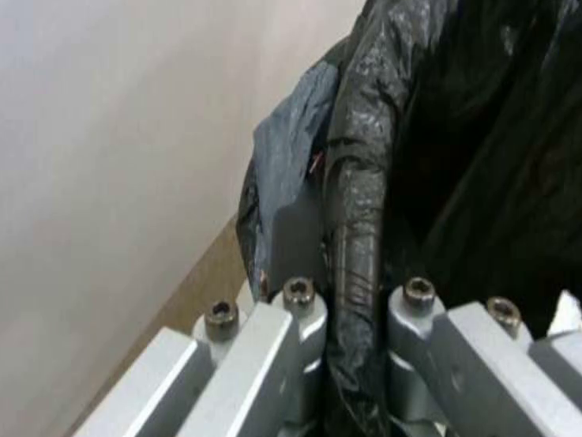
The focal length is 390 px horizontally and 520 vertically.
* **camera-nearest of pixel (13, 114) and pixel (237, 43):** pixel (13, 114)
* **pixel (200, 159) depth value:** 43 cm
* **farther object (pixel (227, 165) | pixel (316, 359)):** pixel (227, 165)
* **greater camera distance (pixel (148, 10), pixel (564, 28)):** pixel (148, 10)
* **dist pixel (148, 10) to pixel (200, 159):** 14 cm
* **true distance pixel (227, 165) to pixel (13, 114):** 23 cm
